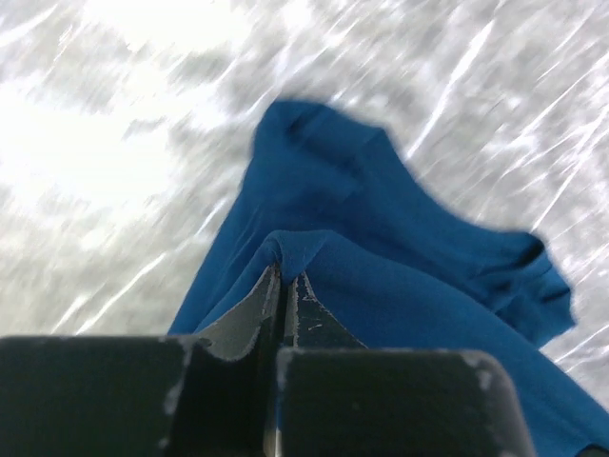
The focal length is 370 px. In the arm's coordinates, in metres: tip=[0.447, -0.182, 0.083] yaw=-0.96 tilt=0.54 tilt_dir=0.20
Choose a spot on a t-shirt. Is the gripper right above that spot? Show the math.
T-shirt: at (400, 286)
Spot straight below the gripper: (269, 226)
Gap right in the picture ≈ 0.055 m
Gap up in the picture ≈ -0.018 m
Picture right, in the arm's axes = (cos(yaw), sin(yaw)) = (cos(-0.96), sin(-0.96)) = (0.574, -0.819)
Picture up, in the arm's axes = (-sin(yaw), cos(yaw)) = (0.819, 0.574)
Move = gap right × picture right + gap up × picture up = 0.055 × (0.574, -0.819) + (-0.018) × (0.819, 0.574) = (0.017, -0.055) m
Target = tip + move = (0.447, -0.182) + (0.017, -0.055) = (0.464, -0.237) m
Length of the move = √(0.017² + (-0.055)²) = 0.058 m
Lined up (within 0.02 m)? 0.058 ≥ 0.02, so no
